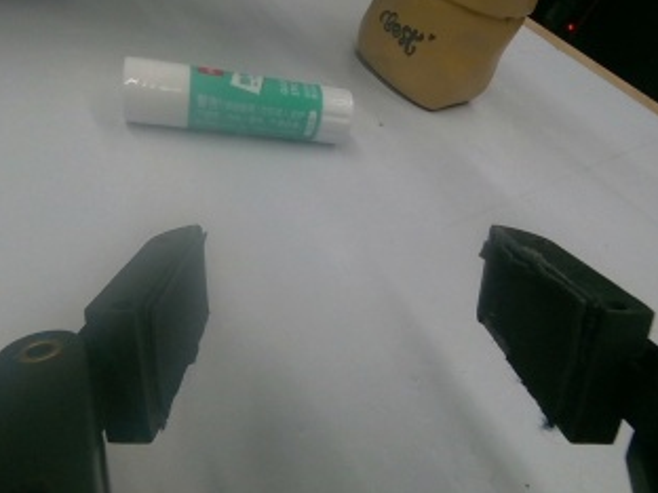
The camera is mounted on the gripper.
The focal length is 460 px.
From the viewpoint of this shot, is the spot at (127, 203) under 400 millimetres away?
yep
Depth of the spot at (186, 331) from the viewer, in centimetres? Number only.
8.7
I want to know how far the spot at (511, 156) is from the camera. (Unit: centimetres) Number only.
26.4
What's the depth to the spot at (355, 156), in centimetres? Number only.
22.1
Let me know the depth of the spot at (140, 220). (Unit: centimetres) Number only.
15.9
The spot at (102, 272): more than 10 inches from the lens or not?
nope
